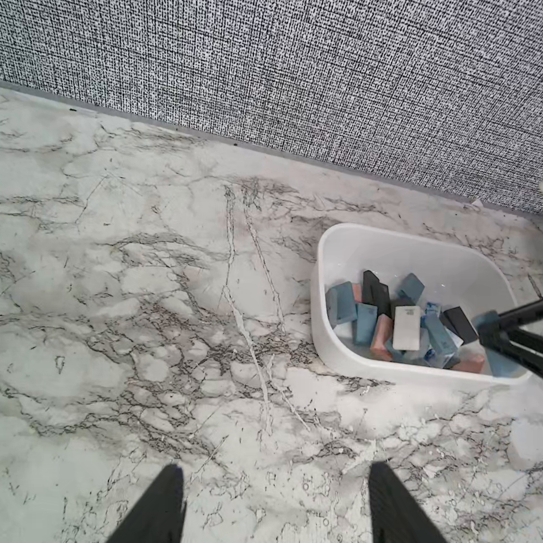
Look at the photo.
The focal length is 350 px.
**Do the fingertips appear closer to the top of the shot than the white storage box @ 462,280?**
no

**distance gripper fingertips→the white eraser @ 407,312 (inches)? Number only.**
12.1

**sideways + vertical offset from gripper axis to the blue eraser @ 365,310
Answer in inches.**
right by 4.3, then down by 4.7

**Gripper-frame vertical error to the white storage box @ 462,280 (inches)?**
down by 4.5

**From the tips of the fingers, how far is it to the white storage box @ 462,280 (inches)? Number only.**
17.1

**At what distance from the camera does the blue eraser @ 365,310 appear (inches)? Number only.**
15.6

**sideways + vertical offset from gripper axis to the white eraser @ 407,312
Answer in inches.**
right by 5.7, then down by 4.2

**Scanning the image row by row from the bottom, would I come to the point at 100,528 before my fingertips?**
yes

